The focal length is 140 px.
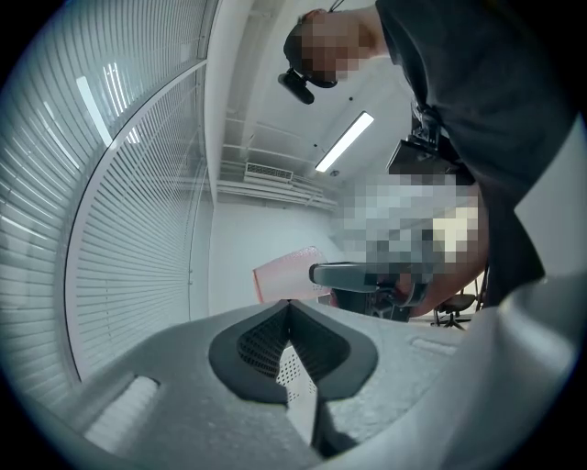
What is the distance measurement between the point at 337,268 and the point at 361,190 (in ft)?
11.326

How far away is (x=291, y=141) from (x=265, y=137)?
1.548 feet

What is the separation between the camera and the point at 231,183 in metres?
2.274

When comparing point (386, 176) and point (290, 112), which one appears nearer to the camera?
point (290, 112)

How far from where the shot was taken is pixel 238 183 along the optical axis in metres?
2.326

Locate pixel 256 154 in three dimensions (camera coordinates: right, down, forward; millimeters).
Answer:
(-712, -1566, 2449)

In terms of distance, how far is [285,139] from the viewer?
220.7cm

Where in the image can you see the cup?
(286, 273)

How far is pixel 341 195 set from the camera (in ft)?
11.869

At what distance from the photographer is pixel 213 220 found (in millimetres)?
2427

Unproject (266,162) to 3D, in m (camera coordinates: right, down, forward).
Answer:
(-0.550, -1.502, 2.688)

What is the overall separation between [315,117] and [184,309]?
9.716 ft

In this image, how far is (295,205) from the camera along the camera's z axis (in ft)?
10.921

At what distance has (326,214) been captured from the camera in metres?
3.653

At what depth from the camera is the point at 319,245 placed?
10.771 feet

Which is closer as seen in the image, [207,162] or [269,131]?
[207,162]

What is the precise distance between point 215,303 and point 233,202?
196.7cm

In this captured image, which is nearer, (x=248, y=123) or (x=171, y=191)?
(x=171, y=191)
